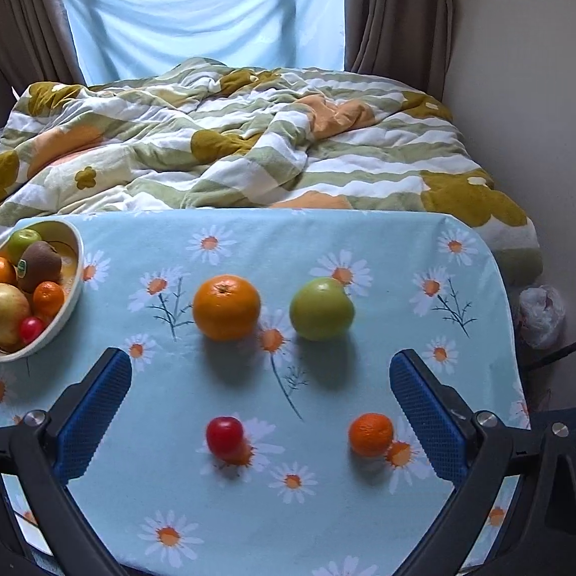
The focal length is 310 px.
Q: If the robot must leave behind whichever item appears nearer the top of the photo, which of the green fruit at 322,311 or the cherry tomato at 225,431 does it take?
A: the cherry tomato
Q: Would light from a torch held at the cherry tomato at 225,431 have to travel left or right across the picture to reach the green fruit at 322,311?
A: right
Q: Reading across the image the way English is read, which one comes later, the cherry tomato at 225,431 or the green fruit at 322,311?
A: the green fruit
